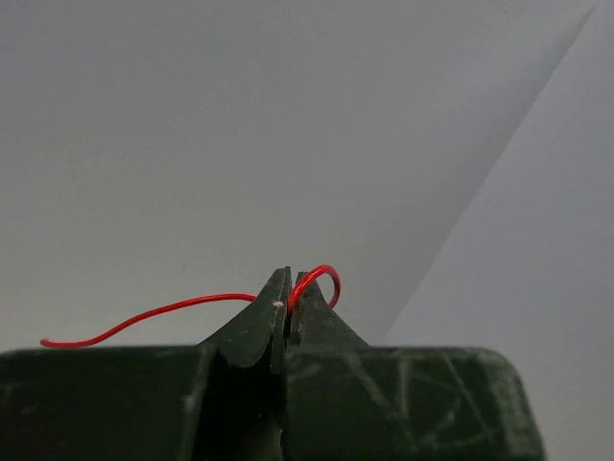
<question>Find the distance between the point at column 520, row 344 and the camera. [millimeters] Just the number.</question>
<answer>673</answer>
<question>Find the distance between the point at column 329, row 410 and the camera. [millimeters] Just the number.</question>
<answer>31</answer>
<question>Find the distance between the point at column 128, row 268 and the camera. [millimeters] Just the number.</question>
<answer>475</answer>
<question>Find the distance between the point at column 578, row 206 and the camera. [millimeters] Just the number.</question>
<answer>615</answer>
